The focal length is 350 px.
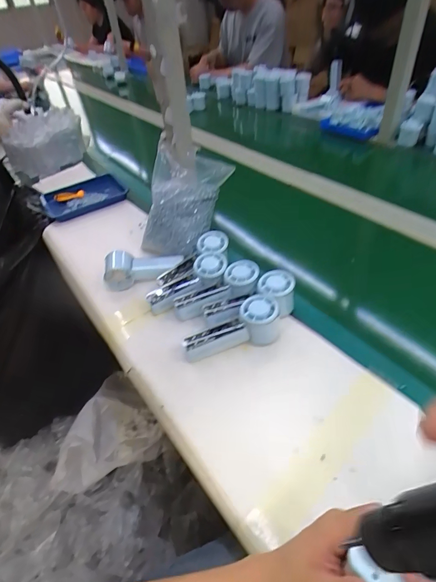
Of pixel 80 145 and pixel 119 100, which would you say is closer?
pixel 80 145

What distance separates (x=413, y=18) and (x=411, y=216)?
1.352ft

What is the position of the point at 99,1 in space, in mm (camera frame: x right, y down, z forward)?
(-666, -1629, 1963)

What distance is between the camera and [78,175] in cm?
103.2

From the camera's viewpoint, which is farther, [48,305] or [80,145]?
[80,145]

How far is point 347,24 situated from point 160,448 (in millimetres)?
1392

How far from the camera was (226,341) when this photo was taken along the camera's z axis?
528 mm

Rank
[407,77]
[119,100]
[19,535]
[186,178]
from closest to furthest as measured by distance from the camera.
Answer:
[186,178], [407,77], [19,535], [119,100]

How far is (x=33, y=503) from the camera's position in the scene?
39.65 inches

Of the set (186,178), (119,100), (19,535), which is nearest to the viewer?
(186,178)

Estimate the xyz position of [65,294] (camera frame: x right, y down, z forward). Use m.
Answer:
(-0.392, 0.009, 0.898)

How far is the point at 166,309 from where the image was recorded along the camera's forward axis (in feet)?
1.98

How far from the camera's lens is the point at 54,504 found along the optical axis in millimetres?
1029

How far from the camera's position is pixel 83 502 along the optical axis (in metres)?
1.03

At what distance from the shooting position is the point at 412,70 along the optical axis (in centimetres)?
86.3

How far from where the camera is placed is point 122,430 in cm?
116.1

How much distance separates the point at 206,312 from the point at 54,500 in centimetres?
87.4

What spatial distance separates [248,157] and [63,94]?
6.557ft

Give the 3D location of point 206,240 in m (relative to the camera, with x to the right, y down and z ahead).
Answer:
(-0.022, -0.093, 0.642)

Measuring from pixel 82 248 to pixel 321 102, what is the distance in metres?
0.91

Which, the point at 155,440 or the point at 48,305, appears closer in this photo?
the point at 48,305

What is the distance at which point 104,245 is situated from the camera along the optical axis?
826 mm

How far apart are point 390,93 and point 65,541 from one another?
4.875 feet
